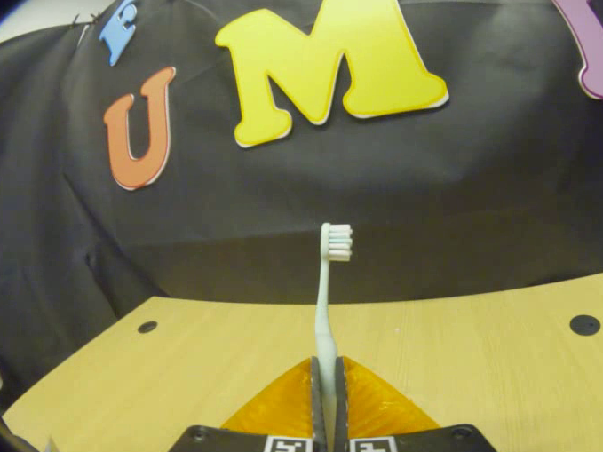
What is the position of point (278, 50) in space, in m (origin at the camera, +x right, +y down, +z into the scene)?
(-0.047, -0.327, 0.385)

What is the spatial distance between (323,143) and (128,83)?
600 mm

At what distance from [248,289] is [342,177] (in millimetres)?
338

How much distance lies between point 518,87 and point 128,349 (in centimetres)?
85.8

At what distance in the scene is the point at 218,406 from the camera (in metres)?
0.304

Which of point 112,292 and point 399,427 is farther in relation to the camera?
point 112,292

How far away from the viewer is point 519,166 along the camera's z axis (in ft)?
0.971

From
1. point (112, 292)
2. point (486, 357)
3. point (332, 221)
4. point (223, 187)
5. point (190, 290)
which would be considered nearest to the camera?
point (486, 357)

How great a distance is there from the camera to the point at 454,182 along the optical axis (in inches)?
13.69

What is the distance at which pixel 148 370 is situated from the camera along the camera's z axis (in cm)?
40.0

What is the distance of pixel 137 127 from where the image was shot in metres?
0.580

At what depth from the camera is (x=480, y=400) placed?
0.213 metres

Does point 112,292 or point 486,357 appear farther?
point 112,292

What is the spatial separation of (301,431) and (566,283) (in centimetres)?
52.9

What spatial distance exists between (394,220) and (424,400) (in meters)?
0.286

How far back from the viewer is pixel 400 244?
0.421m

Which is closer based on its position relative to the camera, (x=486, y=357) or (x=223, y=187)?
(x=486, y=357)

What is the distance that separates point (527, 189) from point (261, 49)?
486 mm

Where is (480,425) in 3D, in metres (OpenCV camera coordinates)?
(0.176, 0.232, 0.178)

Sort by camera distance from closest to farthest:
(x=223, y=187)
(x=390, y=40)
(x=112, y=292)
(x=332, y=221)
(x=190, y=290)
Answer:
(x=390, y=40) → (x=332, y=221) → (x=223, y=187) → (x=190, y=290) → (x=112, y=292)

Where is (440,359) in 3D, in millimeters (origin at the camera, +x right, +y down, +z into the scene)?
(177, 197, 304)

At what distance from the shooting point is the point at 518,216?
324mm

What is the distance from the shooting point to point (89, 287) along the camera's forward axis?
72.2cm
